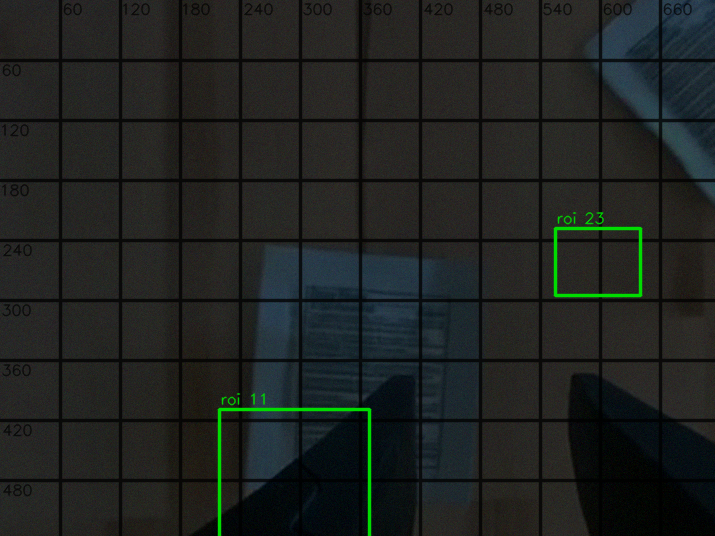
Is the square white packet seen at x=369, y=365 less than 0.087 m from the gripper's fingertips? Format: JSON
{"answer": true}
